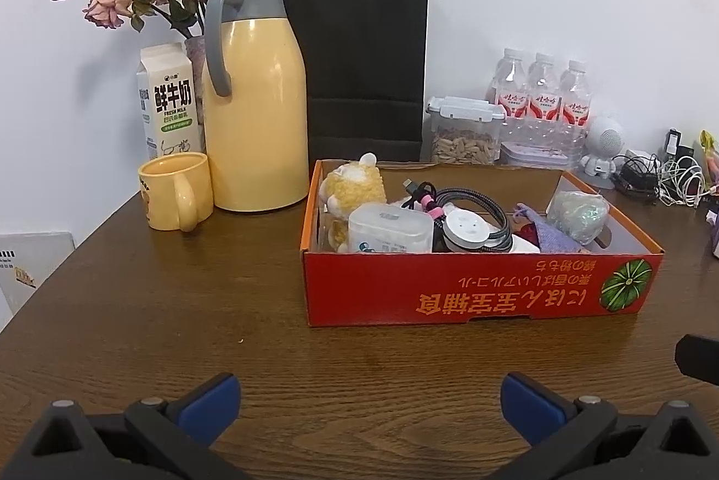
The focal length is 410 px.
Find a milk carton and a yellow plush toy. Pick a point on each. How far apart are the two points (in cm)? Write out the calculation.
Milk carton: at (165, 79), depth ≈ 49.3 cm
Yellow plush toy: at (354, 184), depth ≈ 35.1 cm
Difference in the image plane ≈ 35.0 cm
Depth difference = 49.3 − 35.1 = 14.2 cm
Total distance = √(difference in the image plane² + depth difference²) = √(35.0² + 14.2²) = 37.8 cm
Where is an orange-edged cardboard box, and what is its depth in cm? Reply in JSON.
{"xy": [366, 288], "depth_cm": 31.0}
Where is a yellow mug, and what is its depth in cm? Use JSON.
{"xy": [174, 184], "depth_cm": 43.3}
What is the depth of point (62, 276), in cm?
38.4
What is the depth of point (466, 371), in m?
0.294
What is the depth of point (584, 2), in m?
0.562
